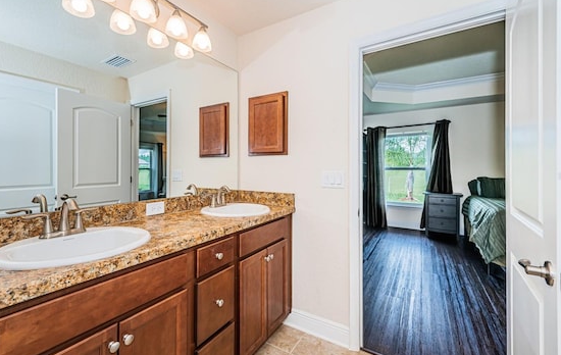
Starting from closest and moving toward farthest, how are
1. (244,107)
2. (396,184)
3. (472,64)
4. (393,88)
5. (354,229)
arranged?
1. (354,229)
2. (244,107)
3. (472,64)
4. (393,88)
5. (396,184)

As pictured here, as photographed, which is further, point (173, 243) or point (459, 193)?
point (459, 193)

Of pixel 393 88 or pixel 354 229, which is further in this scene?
pixel 393 88

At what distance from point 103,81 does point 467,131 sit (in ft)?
16.8

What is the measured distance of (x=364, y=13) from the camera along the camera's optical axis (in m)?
1.64

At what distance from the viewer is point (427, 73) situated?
348 cm

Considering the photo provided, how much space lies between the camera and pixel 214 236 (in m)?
1.17

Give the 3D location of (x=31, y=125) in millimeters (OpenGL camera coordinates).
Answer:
(-1088, 224, -1004)

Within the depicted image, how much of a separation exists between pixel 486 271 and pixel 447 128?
2.44m

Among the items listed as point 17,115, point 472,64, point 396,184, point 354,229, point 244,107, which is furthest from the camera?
point 396,184

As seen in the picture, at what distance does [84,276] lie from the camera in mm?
697

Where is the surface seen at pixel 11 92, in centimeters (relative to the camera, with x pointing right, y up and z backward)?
(-112, 35, -96)

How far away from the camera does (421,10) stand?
1.49 m

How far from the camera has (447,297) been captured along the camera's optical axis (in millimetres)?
2381

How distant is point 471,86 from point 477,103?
647 mm

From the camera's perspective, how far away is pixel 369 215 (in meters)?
5.17

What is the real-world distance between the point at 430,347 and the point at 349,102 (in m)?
1.73

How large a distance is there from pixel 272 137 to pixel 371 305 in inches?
67.6

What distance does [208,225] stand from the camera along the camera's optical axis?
1.25m

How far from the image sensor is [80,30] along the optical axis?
1.17 meters

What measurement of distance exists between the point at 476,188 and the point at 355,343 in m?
3.65

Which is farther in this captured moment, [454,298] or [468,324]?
[454,298]

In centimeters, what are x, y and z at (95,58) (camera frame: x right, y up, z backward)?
(-98, 63, -124)
